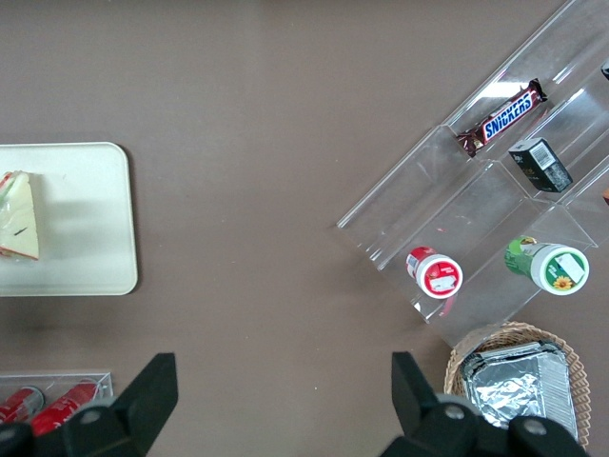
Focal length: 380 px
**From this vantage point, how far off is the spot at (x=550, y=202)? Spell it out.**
Twenty-two inches

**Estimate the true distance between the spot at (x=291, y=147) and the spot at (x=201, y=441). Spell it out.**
Twenty-one inches

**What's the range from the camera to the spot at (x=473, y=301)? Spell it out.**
Twenty-three inches

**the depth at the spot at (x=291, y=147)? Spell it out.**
Twenty-three inches

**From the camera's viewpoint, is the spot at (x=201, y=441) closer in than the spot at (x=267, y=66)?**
No

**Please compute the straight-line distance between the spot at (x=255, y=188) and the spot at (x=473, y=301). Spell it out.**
Fifteen inches

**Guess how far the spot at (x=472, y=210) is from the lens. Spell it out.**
Twenty-four inches

